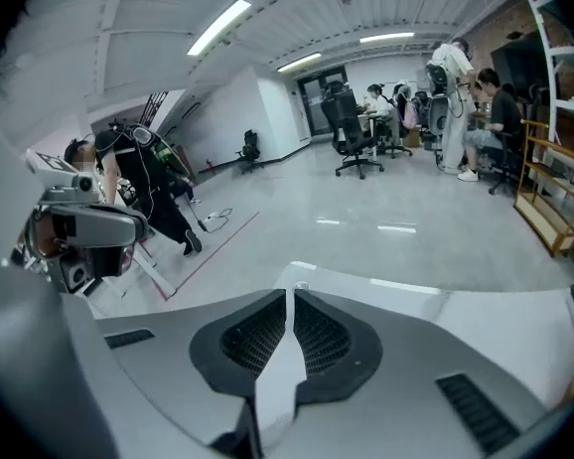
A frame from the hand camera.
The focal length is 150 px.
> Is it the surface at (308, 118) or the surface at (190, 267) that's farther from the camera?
Comparing the surface at (190, 267) and the surface at (308, 118), the more distant object is the surface at (308, 118).
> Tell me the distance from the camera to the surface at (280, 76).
The z-distance from the camera to the surface at (280, 76) is 10.9ft.
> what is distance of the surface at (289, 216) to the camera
Along the camera's viewing axis, the surface at (289, 216) is 4.8ft out.
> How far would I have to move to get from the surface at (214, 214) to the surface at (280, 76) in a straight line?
Straight-line distance, the surface at (214, 214) to the surface at (280, 76): 15.8ft.
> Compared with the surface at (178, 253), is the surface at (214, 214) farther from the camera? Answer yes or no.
Yes
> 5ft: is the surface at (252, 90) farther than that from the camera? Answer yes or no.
Yes
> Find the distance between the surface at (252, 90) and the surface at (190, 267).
The distance of the surface at (252, 90) from the surface at (190, 267) is about 14.0ft.
